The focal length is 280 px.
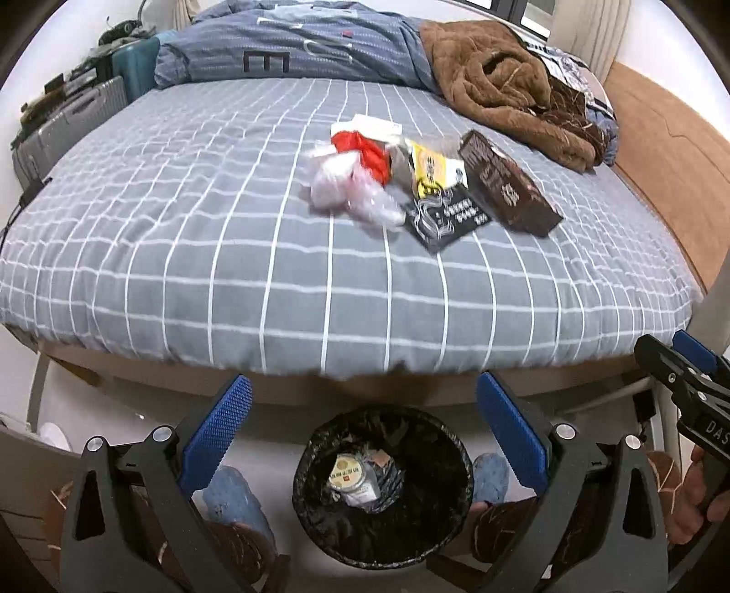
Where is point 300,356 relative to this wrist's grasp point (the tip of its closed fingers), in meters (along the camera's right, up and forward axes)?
(-0.047, -0.008, 0.076)

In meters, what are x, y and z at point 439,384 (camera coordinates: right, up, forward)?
(0.097, -0.107, 0.335)

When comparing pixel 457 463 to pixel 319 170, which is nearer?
pixel 319 170

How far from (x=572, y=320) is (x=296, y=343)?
0.293 metres

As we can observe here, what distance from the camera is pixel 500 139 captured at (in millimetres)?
553

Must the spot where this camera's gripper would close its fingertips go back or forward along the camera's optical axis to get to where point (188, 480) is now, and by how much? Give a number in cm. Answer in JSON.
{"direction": "back", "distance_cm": 7.6}

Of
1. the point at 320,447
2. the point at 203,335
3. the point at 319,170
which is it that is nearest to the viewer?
the point at 203,335

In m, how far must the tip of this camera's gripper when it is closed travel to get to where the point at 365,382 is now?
0.193

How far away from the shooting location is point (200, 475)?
0.203ft

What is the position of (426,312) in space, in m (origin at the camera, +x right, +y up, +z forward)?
(0.052, -0.010, 0.224)

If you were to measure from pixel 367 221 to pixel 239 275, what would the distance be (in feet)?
0.418

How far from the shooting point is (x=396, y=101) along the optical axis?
592 millimetres

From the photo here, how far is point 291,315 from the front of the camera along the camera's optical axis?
0.684 feet

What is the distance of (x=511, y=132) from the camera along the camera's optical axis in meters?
0.584

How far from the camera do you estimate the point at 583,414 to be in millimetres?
702

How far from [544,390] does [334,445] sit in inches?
16.20

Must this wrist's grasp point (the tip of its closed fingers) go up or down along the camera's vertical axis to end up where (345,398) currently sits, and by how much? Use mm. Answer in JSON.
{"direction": "down", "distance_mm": 103}

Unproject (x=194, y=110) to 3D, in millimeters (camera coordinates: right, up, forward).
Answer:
(-378, 425, 439)

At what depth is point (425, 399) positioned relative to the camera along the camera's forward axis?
396 millimetres

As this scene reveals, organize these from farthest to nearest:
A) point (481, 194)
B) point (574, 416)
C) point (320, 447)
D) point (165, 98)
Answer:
point (574, 416) > point (165, 98) > point (320, 447) > point (481, 194)

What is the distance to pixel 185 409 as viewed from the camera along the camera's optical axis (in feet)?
1.911

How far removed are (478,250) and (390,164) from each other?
142 millimetres

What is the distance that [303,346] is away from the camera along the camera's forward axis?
0.205 metres

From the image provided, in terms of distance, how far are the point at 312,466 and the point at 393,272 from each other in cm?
31.5

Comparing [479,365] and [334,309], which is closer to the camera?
[334,309]

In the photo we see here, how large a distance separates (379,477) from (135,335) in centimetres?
57.3

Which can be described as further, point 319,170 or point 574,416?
point 574,416
